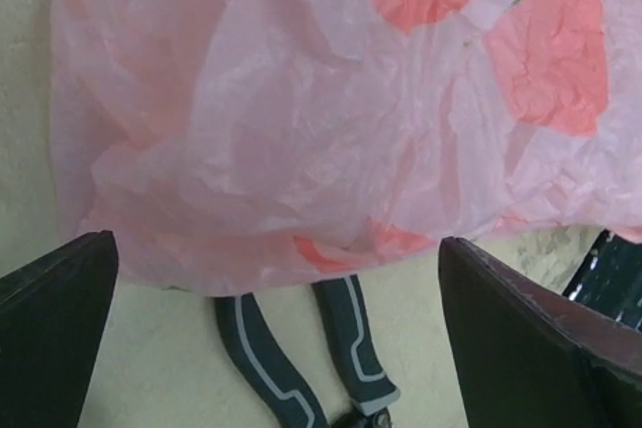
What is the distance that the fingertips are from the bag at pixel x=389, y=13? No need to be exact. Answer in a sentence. The gap is 6cm.
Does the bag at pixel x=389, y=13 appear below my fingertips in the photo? No.
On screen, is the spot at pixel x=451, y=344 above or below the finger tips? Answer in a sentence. In the 2D image, the spot at pixel x=451, y=344 is below the finger tips.
